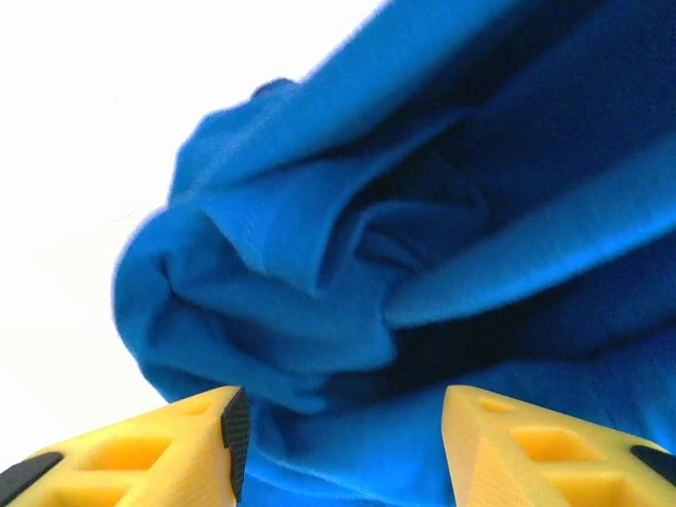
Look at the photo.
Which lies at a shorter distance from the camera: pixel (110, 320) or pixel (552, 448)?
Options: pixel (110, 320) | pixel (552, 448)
pixel (552, 448)
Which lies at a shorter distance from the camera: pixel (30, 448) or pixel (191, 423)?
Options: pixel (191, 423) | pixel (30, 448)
pixel (191, 423)
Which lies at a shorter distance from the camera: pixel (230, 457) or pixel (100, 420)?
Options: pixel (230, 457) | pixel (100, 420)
pixel (230, 457)
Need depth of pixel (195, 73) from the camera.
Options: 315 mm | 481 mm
315 mm
